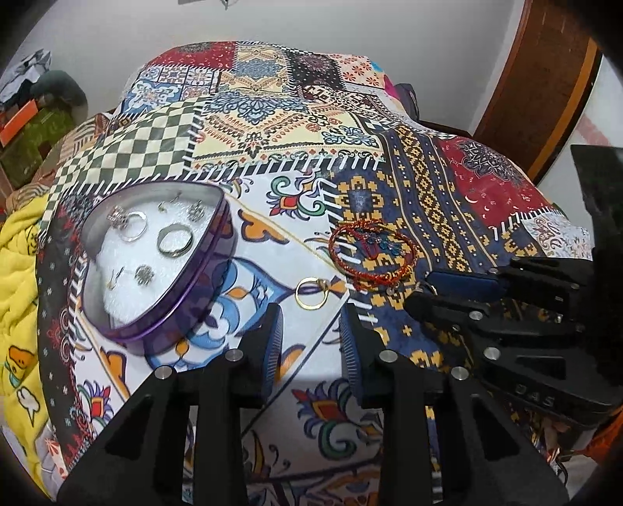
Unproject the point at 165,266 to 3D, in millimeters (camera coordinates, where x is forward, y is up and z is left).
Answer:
(103, -8, 73)

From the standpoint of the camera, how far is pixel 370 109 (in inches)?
18.75

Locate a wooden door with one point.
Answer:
(545,78)

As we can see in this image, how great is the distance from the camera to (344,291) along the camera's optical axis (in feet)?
0.46

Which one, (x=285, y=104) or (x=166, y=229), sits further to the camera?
(x=285, y=104)

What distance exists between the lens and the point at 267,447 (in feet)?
0.24

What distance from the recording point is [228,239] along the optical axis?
13.3 cm

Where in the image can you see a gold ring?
(312, 294)

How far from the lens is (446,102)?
1.43 m

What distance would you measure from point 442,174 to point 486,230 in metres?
0.07

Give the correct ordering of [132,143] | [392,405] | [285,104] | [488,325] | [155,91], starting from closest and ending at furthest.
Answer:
[392,405], [488,325], [132,143], [285,104], [155,91]

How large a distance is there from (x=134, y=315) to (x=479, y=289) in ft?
0.63

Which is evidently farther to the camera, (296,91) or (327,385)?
(296,91)

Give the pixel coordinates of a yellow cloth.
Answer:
[20,273]

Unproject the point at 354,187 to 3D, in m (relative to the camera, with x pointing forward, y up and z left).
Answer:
(0.186, 0.051, -0.034)

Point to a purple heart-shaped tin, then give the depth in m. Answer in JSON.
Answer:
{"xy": [156, 269], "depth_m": 0.101}

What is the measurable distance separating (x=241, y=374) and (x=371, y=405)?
0.04 metres

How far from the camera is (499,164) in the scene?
0.715ft

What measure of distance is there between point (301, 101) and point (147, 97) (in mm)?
357

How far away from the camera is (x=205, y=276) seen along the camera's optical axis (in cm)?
10.8

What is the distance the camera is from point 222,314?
116 mm
